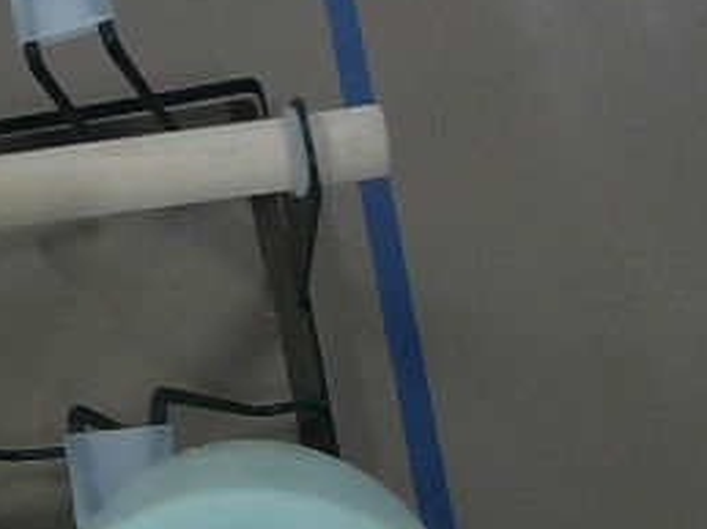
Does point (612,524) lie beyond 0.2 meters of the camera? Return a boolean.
true
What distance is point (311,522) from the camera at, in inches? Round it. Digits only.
6
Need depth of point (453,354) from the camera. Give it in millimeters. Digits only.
413
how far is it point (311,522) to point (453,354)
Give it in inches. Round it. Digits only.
11
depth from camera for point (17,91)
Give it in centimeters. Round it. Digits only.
42
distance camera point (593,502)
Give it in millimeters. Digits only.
409
